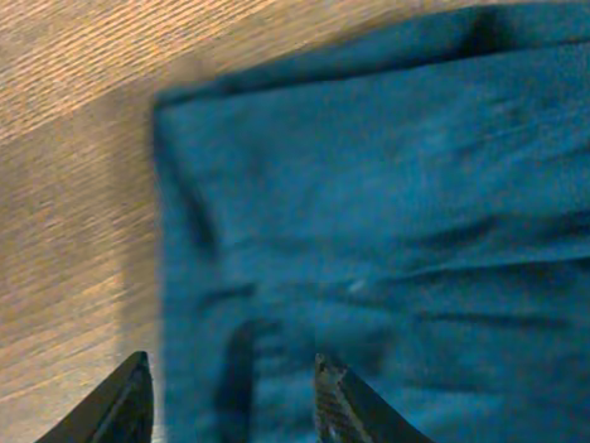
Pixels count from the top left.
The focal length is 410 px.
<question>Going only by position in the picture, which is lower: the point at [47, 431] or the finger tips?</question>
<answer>The point at [47, 431] is lower in the picture.</answer>
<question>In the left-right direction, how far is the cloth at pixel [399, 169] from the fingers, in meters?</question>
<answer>Relative to the jaws, the side-to-side position of the cloth at pixel [399, 169] is 0.07 meters right.</answer>
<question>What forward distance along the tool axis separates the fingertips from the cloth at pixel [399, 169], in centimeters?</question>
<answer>In the gripper's forward direction, the gap from the tips to the cloth at pixel [399, 169] measures 9 centimeters.</answer>
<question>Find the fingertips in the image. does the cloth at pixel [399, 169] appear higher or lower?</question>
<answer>The cloth at pixel [399, 169] is higher in the image.</answer>
